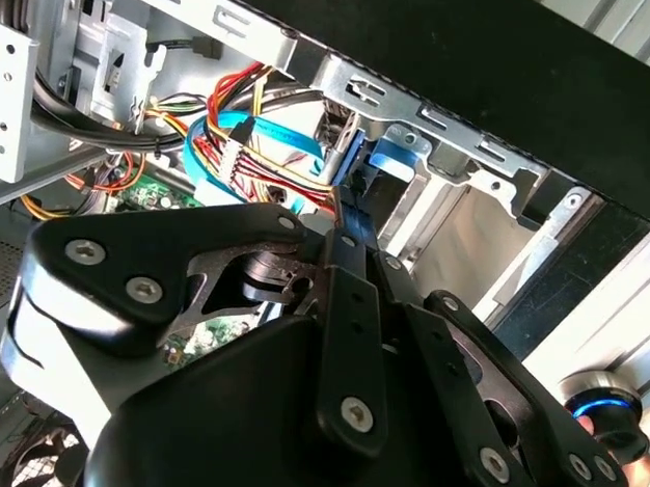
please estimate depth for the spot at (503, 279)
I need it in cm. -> 16
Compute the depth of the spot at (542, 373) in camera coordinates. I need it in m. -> 0.38
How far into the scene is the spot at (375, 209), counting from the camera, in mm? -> 162
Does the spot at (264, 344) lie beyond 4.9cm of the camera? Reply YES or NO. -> YES.
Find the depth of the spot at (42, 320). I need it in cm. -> 7
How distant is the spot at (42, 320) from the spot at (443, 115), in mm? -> 119
